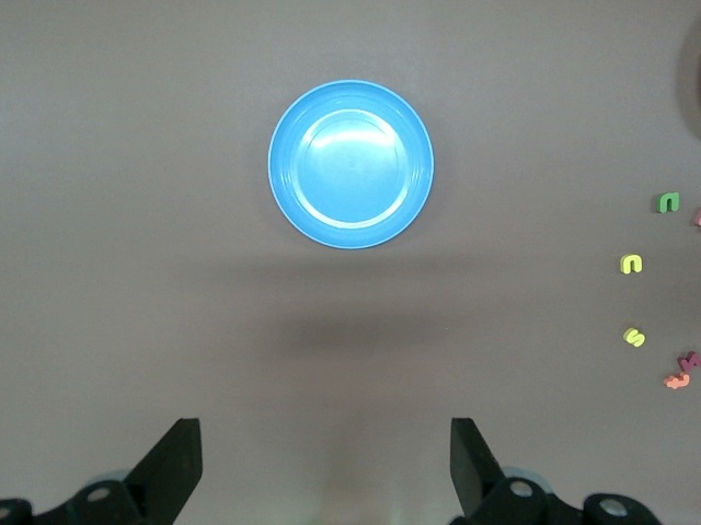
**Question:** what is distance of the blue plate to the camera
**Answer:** roughly 51.9 centimeters

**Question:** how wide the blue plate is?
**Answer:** roughly 19.6 centimeters

